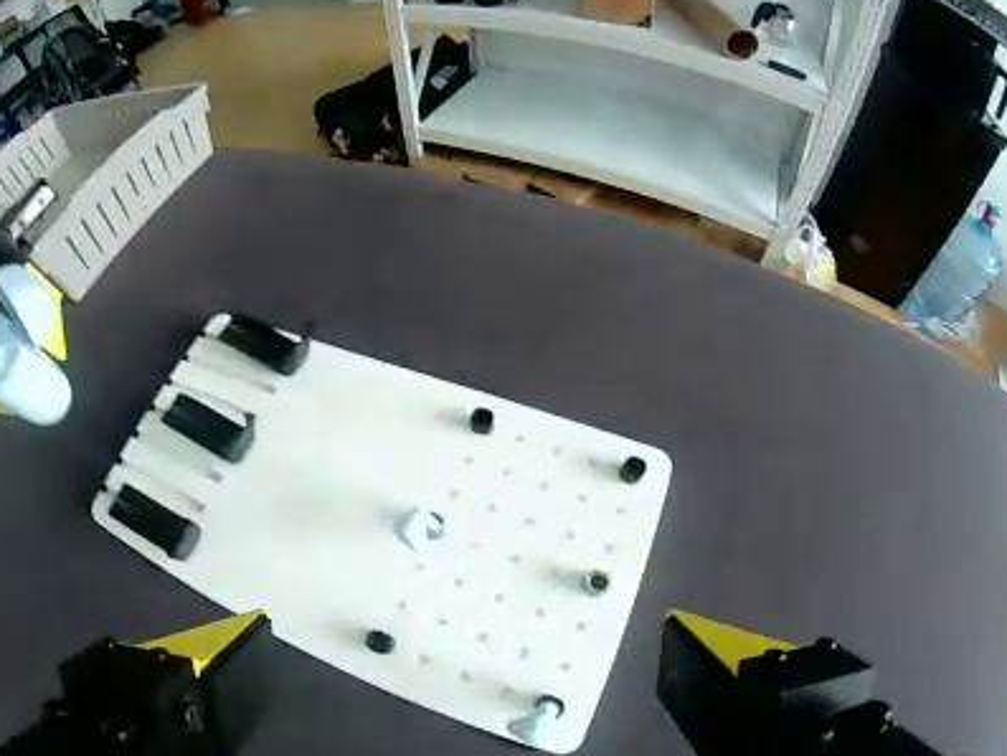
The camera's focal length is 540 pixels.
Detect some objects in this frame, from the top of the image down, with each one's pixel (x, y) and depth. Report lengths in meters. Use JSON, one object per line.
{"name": "white metal shelf", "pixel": [643, 145], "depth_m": 1.384}
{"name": "cardboard box", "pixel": [513, 176], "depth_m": 1.460}
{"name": "white pegboard", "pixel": [470, 556], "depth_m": 0.248}

